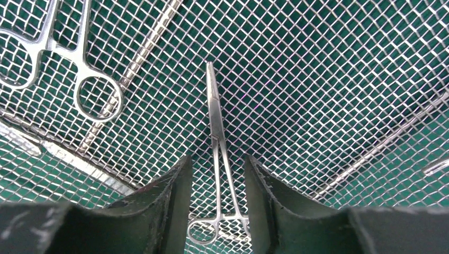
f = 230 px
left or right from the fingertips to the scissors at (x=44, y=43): left
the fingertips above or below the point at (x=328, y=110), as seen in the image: below
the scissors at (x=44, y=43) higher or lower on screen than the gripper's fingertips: higher
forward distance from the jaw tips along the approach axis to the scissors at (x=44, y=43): 0.027 metres
